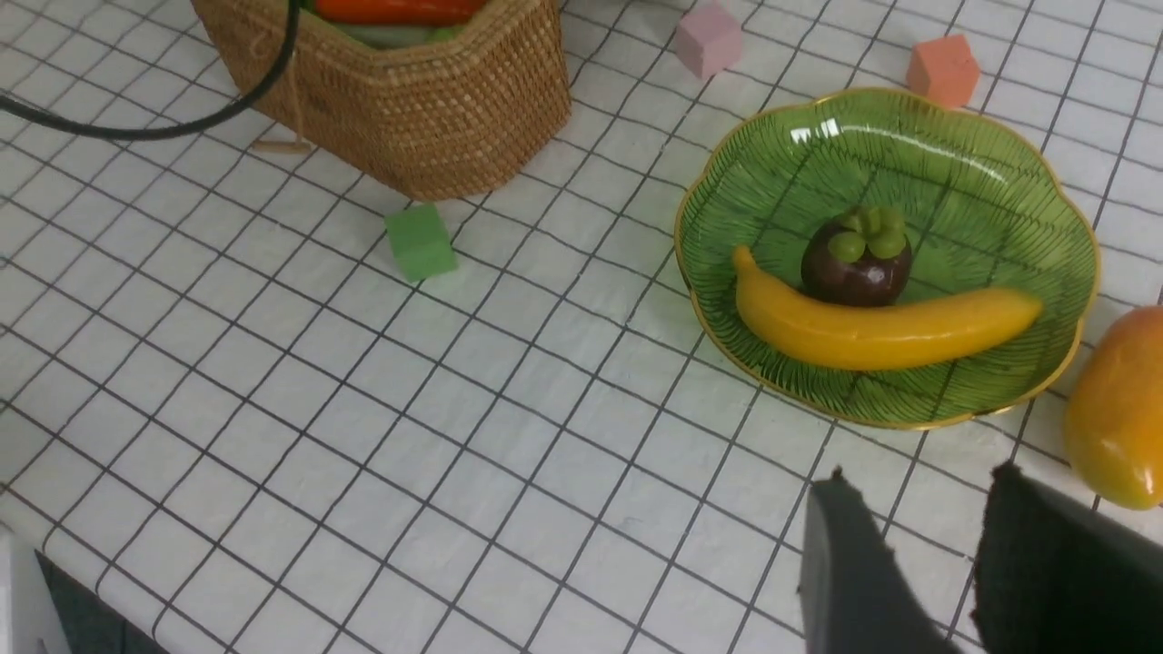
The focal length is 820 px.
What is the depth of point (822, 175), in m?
0.579
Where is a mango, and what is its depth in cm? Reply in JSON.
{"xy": [1112, 417], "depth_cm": 43.0}
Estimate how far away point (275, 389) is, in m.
0.536
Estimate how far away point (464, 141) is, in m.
0.550
